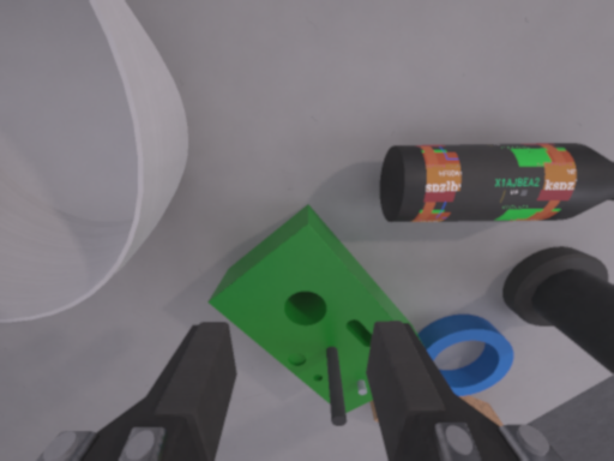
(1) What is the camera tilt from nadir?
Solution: 22°
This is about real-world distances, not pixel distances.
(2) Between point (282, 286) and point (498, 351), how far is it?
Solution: 26.1 cm
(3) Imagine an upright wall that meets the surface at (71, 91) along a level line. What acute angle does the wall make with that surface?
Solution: 90°
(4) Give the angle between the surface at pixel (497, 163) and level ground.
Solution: 38°
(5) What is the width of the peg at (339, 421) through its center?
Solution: 1.1 cm
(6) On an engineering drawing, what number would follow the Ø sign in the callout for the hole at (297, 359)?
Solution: 1.8 cm
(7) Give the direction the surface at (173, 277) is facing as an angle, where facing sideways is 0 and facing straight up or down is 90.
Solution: 90°
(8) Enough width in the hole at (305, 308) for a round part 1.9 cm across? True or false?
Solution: true
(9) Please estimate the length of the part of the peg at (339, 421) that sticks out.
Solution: 6.0 cm
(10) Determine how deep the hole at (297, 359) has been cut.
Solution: 0.4 cm
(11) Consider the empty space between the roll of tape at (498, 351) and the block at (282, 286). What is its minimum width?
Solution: 1.4 cm
